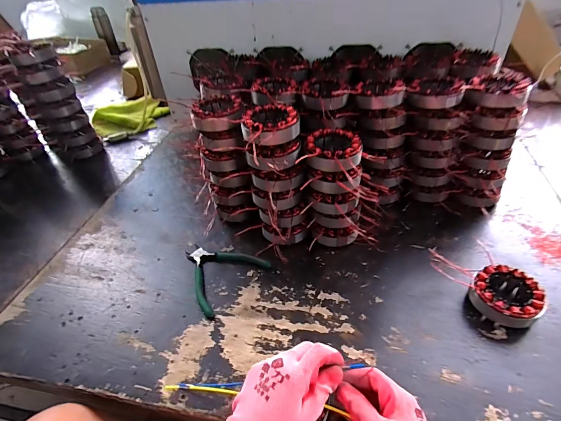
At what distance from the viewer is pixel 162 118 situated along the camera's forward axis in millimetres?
1014

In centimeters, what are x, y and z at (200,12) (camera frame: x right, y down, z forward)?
(-16.9, -41.7, 68.7)

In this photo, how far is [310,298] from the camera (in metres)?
0.502

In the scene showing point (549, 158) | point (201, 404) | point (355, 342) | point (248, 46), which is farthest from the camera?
point (549, 158)

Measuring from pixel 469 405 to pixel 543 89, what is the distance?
37.27 inches

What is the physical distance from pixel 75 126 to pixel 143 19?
0.981 ft

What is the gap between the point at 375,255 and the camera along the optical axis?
560mm

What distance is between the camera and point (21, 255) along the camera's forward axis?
591mm

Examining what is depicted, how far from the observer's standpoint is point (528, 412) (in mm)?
369

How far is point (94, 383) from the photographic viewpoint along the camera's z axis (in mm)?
414

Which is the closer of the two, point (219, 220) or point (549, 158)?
point (219, 220)

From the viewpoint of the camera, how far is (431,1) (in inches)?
25.15

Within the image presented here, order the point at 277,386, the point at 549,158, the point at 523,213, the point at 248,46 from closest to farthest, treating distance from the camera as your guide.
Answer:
the point at 277,386 → the point at 523,213 → the point at 248,46 → the point at 549,158

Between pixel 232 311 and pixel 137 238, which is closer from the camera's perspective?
pixel 232 311

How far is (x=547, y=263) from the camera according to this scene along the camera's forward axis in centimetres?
52.2

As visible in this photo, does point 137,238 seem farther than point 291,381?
Yes

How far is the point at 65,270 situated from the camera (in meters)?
0.561

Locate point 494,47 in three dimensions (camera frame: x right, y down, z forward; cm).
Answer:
(42.0, -32.1, 64.0)

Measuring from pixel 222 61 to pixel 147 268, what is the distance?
451 mm

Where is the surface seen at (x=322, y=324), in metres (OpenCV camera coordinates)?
(0.060, 0.163, 0.468)

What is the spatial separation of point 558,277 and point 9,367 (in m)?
0.800

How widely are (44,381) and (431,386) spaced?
490 millimetres

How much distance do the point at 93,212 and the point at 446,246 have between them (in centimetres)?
69.1
